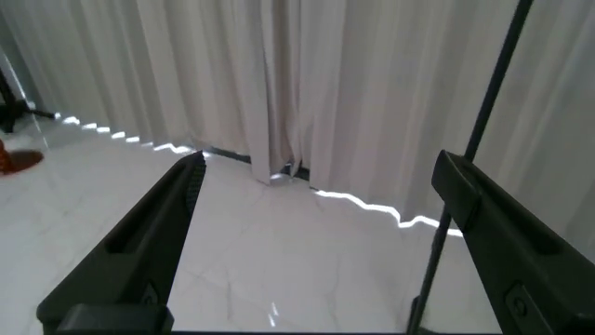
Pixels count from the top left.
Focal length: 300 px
Relative to the camera, the spot at (x=122, y=197) sits at a depth of 1.80 meters.
Looking through the camera, the spot at (x=59, y=256) is about 1.40 meters away.
The spot at (x=202, y=219) sits 1.62 meters from the camera.
Straight-line distance, the spot at (x=415, y=156) to the spot at (x=290, y=125): 0.70 meters.
As the crow flies, the spot at (x=59, y=256) to the spot at (x=44, y=75) is 1.99 meters.
The spot at (x=290, y=125) lies at roughly 1.76 meters from the camera.
The spot at (x=428, y=207) is at a depth of 1.59 meters.
